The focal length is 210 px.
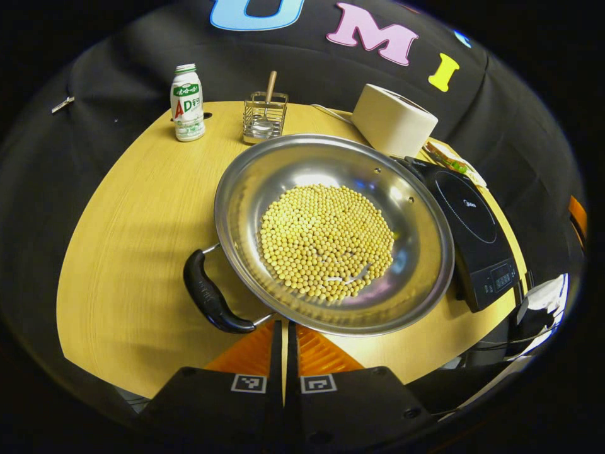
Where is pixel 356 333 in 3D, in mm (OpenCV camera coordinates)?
(40, 86, 124)

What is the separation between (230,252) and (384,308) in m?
0.16

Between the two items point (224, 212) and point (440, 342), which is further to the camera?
point (440, 342)

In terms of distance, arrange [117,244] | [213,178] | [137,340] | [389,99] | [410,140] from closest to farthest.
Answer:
[137,340] → [117,244] → [213,178] → [389,99] → [410,140]

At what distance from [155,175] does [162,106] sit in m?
0.48

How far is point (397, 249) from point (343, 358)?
0.20m

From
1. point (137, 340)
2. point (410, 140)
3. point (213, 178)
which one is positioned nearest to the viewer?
point (137, 340)

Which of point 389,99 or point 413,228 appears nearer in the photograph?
point 413,228

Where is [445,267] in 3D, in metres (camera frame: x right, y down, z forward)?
(0.166, 0.051, 0.188)

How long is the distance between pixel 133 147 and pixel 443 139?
138.5cm

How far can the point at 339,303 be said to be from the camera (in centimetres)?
19.2

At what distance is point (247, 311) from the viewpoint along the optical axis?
185mm

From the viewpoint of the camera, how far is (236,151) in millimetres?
344

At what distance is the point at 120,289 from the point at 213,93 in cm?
71.2

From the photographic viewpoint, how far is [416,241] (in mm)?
243

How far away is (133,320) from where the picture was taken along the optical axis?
0.456 feet

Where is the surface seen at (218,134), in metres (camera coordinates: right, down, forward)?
(-0.176, -0.227, 0.370)

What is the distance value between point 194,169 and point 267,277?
240 mm

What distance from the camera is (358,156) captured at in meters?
0.27

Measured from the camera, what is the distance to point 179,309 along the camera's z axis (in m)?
0.17

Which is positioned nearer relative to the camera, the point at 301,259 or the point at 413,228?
the point at 301,259

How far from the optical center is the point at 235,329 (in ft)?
0.41

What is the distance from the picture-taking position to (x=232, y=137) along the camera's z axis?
14.70 inches
